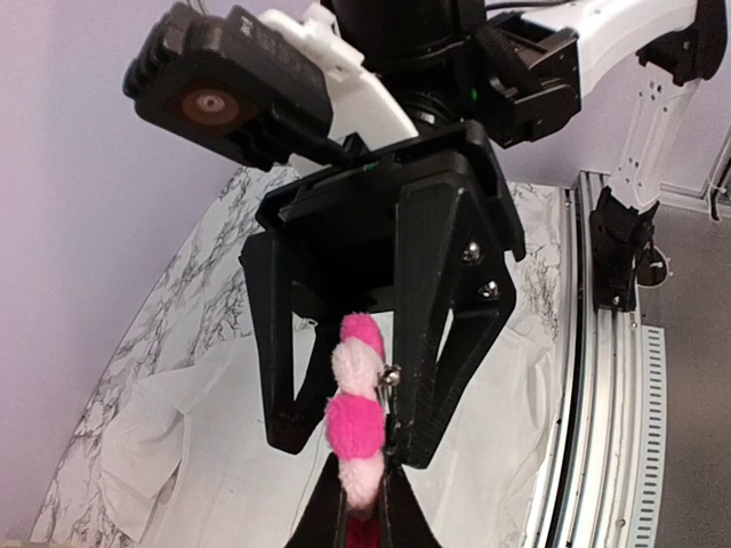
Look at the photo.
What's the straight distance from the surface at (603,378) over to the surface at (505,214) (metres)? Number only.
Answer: 0.438
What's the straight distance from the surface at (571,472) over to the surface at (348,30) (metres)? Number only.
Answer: 0.487
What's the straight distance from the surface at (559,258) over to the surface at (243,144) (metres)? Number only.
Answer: 0.558
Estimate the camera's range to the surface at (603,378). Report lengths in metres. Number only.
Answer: 0.434
